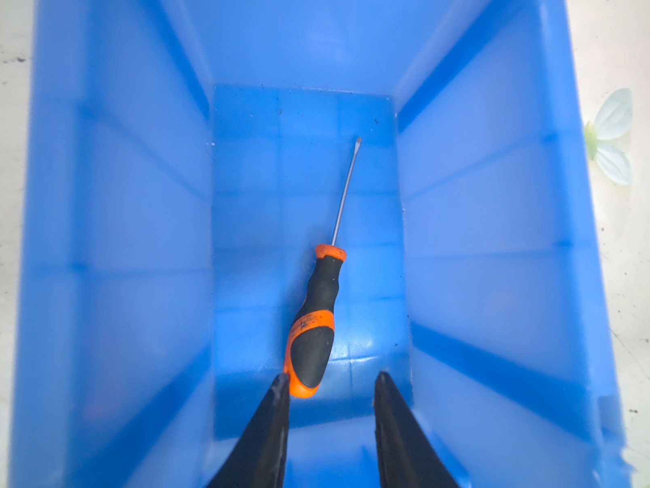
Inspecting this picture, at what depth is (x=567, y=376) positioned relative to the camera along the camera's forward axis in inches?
3.61

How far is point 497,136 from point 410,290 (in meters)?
0.103

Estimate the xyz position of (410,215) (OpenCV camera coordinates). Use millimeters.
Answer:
(58, -18, 181)

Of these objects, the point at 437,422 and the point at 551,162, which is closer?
the point at 551,162

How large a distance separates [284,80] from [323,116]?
0.031 meters

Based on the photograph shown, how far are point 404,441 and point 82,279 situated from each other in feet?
0.292

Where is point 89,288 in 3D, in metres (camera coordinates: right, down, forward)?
(-0.062, 0.011, 0.075)

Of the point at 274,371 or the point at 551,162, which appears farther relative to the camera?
the point at 274,371

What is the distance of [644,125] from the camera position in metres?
0.237

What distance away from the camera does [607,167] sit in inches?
8.95

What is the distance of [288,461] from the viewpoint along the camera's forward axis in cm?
15.6

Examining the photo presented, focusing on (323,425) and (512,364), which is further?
(323,425)

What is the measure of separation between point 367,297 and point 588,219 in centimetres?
12.0

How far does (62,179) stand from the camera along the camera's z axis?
0.228ft

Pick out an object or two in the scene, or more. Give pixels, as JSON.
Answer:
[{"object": "bin", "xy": [122, 212]}]

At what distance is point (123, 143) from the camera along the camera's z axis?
0.281 ft

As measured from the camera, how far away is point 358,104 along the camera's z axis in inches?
7.43

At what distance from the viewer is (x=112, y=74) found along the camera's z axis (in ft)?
0.267
